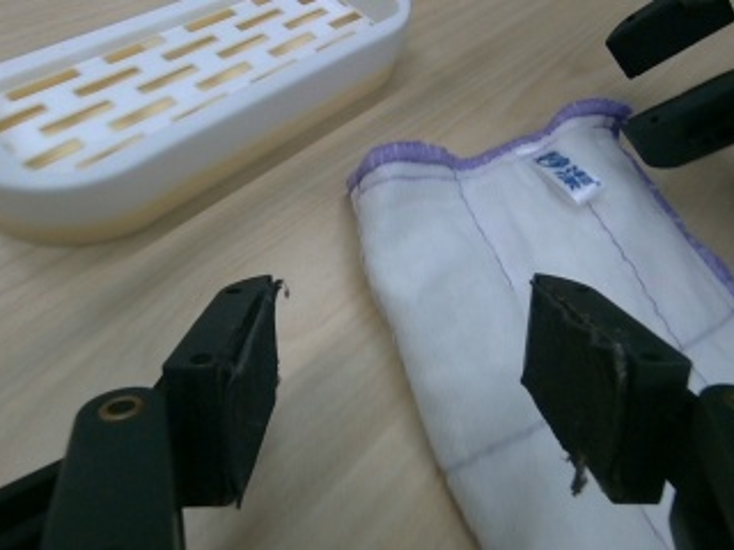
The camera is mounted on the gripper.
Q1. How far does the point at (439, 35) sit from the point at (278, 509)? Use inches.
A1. 8.1 inches

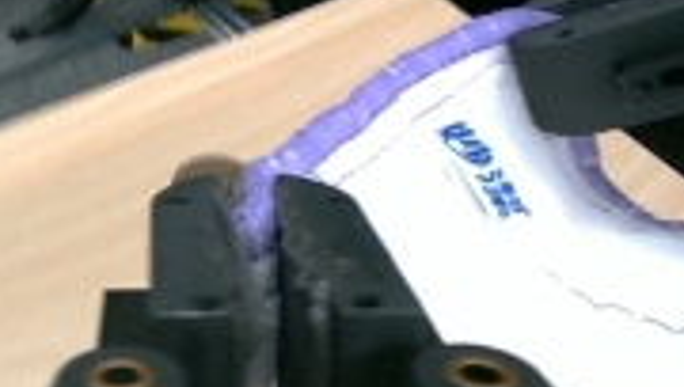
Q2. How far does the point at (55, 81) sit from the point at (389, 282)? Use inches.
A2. 49.8 inches

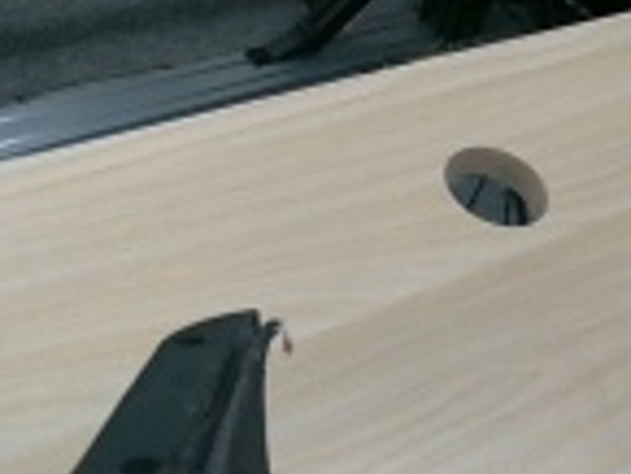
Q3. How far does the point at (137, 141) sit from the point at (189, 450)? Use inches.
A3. 13.0 inches

